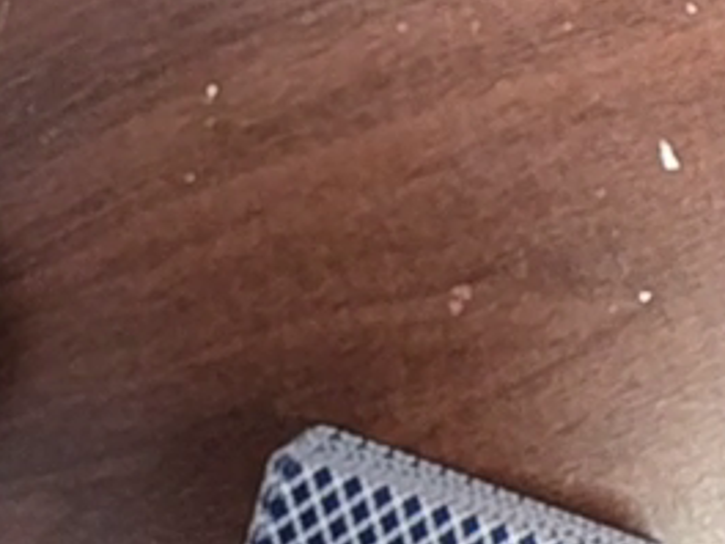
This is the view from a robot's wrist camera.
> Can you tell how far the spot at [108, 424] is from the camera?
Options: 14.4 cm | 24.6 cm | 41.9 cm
14.4 cm
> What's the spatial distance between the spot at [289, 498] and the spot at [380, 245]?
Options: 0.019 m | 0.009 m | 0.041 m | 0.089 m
0.041 m
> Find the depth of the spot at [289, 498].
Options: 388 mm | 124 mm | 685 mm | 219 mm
124 mm
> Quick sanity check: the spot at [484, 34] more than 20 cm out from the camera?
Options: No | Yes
No
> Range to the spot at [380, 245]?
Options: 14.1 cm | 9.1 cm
14.1 cm
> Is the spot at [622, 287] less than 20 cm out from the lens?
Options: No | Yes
Yes
